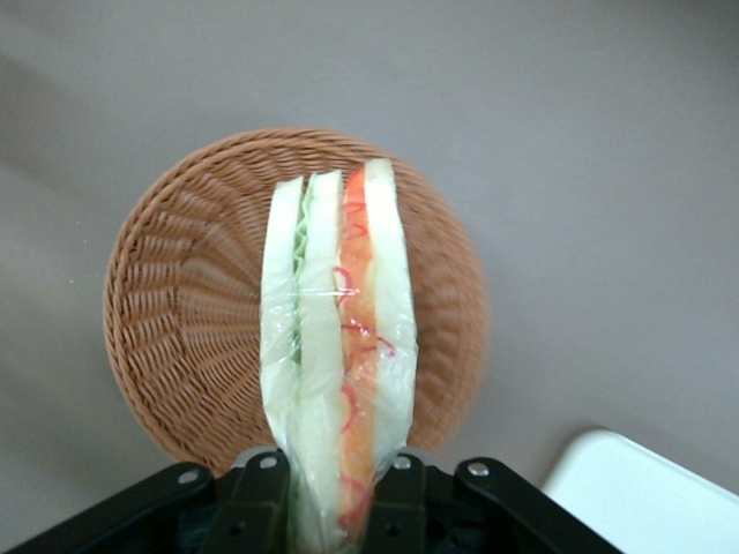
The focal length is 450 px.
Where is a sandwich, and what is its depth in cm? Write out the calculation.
Position in the image: (335, 347)
Endpoints: (260, 356), (416, 356)
Apparent size = 416 - 260 = 156 px
Actual size ~ 4.4 cm
Depth = focal length * actual size / apparent size = 450 * 4.4 / 156 = 12.7 cm
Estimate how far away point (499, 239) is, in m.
0.378
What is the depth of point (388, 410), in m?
0.116
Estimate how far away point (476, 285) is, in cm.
32.4
